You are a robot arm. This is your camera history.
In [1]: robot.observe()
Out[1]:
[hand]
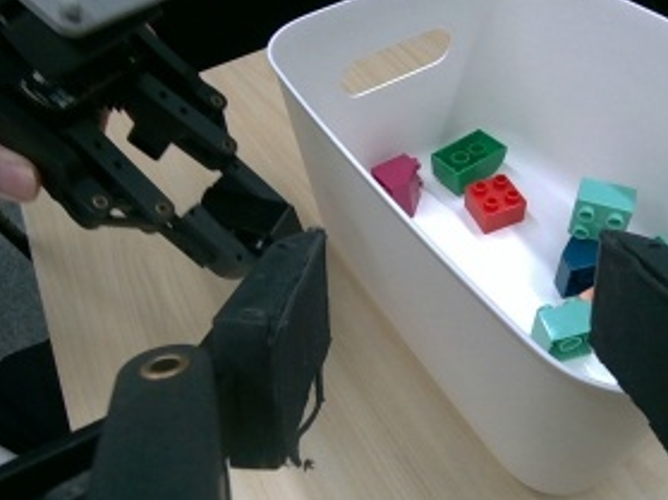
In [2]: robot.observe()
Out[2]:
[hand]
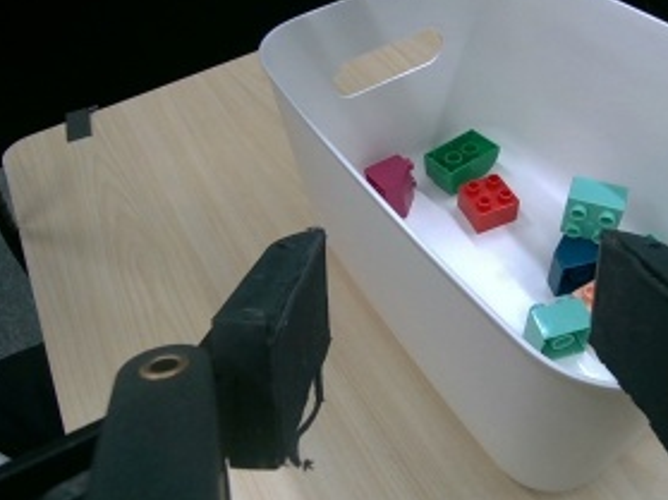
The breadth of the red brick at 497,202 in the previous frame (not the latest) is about 35 millimetres.
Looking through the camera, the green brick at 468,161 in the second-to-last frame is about 378 millimetres away.
